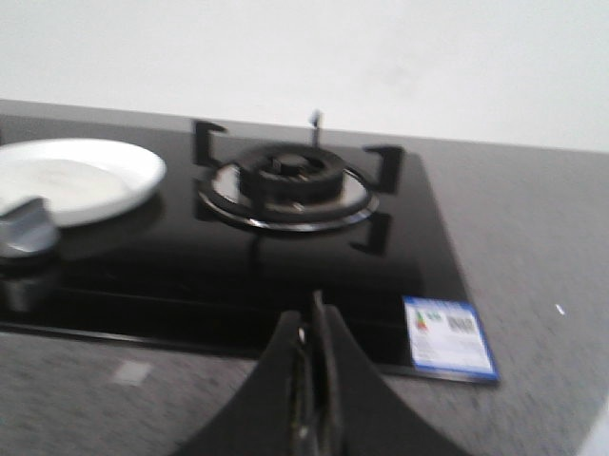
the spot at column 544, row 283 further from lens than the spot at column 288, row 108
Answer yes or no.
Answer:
No.
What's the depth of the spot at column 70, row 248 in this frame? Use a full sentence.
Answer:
Looking through the camera, the spot at column 70, row 248 is about 13.8 inches away.
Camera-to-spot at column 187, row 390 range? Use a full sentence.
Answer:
The distance from the camera to the spot at column 187, row 390 is 9.6 inches.
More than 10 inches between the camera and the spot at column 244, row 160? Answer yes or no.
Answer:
Yes.
